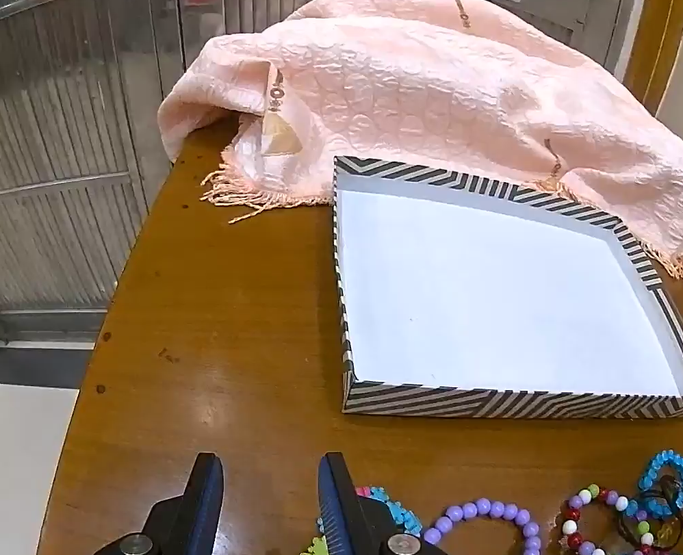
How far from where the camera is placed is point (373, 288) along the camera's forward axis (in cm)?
29.8

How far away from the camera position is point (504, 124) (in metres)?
0.42

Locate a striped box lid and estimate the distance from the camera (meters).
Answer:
[518,401], 0.219 meters

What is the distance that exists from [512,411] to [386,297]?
116 mm

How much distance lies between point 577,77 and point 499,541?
57.6cm

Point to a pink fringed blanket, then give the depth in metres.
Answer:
(442, 97), 0.401 metres

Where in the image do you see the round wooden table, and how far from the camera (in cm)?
(216, 349), 25.1 cm

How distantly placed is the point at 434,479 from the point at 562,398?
0.09m

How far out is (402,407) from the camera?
221 millimetres

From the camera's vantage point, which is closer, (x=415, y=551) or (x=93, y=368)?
(x=415, y=551)

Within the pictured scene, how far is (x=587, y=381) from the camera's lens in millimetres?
272

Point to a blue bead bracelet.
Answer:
(668, 469)

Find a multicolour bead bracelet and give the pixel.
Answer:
[596,549]

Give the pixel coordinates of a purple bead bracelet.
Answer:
(484, 506)

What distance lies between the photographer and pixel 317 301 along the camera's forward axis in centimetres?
29.0

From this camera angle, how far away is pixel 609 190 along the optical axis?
17.84 inches

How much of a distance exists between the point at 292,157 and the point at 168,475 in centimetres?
28.0

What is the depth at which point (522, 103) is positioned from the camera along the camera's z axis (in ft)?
1.47

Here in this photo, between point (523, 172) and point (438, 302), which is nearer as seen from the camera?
point (438, 302)

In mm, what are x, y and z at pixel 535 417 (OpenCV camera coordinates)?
(127, 82, 238)

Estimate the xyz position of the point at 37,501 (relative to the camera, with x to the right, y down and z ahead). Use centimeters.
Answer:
(-78.5, 56.0, 76.6)

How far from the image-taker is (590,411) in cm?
23.6
